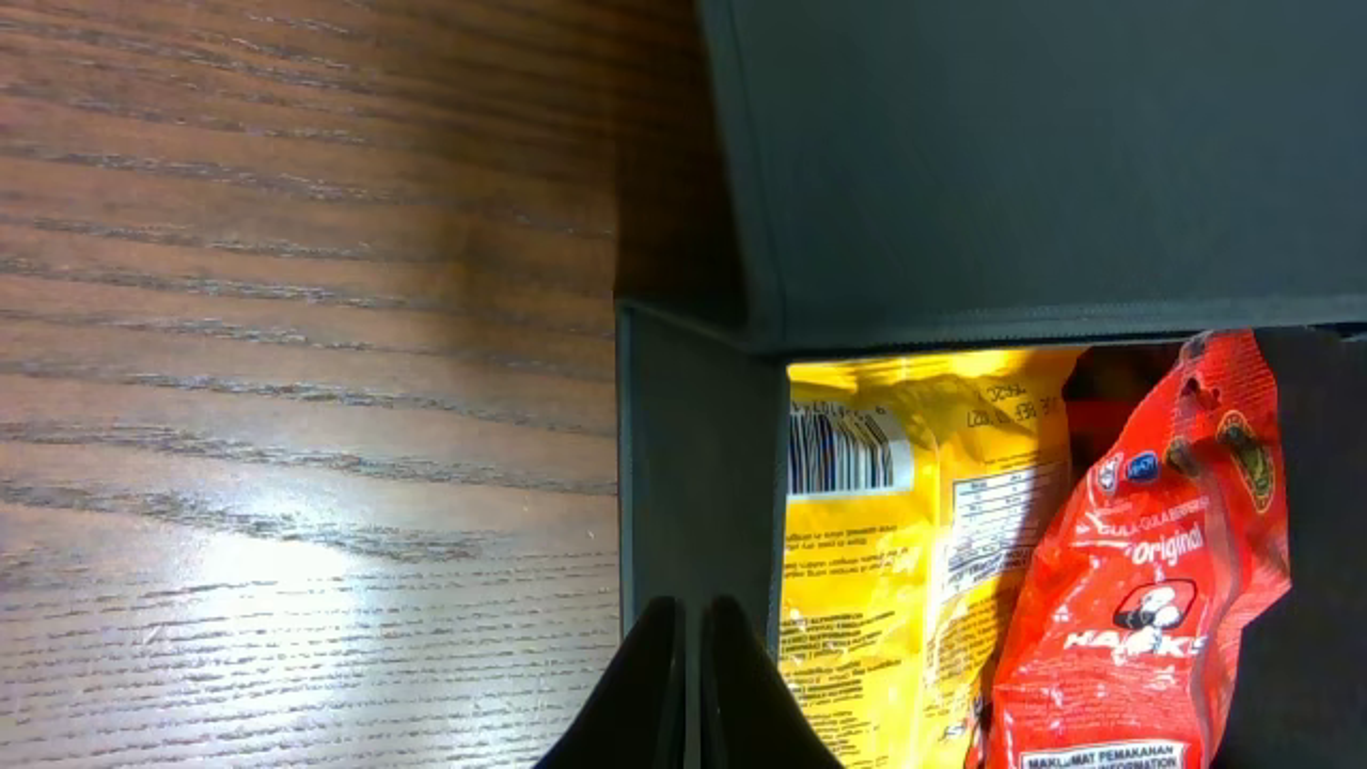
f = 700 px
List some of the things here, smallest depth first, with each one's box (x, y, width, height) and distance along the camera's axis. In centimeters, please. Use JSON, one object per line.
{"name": "black box", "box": [617, 0, 750, 767], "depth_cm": 9.7}
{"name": "yellow plastic packet", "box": [780, 348, 301, 421], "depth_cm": 15.0}
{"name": "red candy packet", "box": [987, 331, 303, 438], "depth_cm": 16.5}

